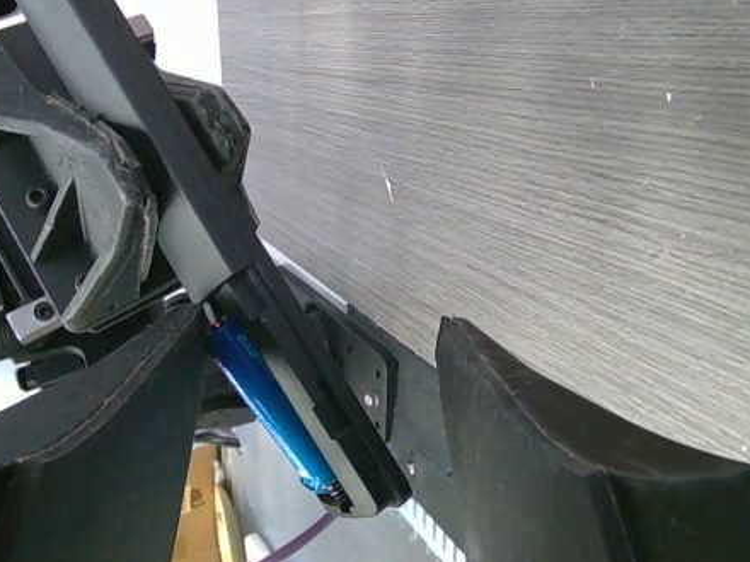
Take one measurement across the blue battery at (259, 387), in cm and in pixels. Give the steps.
Real span ≈ 4.4 cm
Edge pixels: (217, 324), (330, 494)
Span in the image = √((330 − 217)² + (494 − 324)²) = 204 px
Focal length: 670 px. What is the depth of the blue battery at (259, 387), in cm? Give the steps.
Distance from the camera = focal length × real span / span in the image = 670 × 4.4 / 204 = 14.5 cm
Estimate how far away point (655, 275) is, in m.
0.248
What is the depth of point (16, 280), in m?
0.200
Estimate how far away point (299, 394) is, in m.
0.133
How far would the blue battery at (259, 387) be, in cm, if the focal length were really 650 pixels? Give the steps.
Distance from the camera = focal length × real span / span in the image = 650 × 4.4 / 204 = 14.0 cm
